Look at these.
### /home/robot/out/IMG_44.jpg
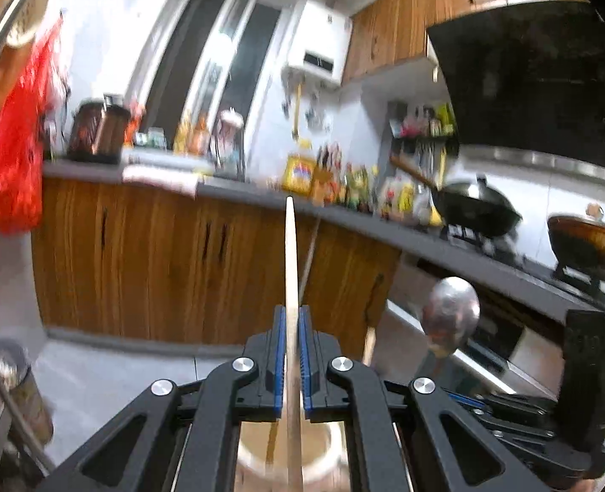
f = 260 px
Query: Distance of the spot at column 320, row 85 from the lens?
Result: Roughly 1.434 m
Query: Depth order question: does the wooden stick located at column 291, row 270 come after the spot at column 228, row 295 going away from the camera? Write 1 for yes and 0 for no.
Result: 0
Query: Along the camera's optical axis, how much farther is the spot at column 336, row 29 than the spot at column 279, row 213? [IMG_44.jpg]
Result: Roughly 0.235 m
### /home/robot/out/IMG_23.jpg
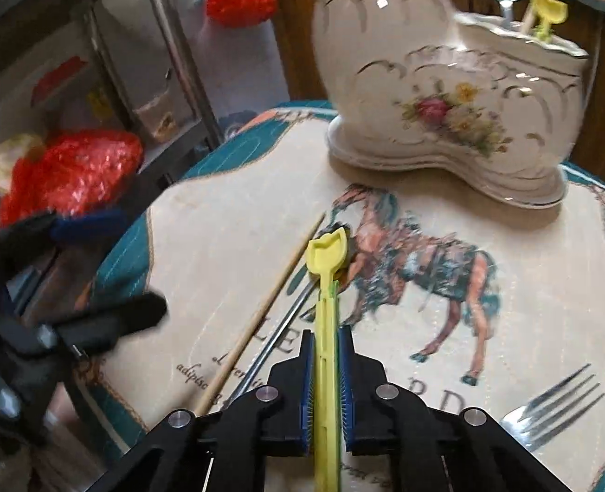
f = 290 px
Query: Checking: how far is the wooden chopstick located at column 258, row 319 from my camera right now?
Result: Roughly 0.148 m
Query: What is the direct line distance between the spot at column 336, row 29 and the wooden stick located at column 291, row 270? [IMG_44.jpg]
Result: Roughly 1.806 m
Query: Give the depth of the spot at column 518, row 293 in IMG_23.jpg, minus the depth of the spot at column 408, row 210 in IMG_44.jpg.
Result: -1.164 m
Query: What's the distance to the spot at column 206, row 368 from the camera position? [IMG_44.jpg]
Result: Roughly 1.019 m
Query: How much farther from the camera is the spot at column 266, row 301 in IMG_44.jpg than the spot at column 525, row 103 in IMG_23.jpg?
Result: 0.998 m
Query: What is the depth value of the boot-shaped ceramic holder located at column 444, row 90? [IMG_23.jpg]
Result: Roughly 0.123 m
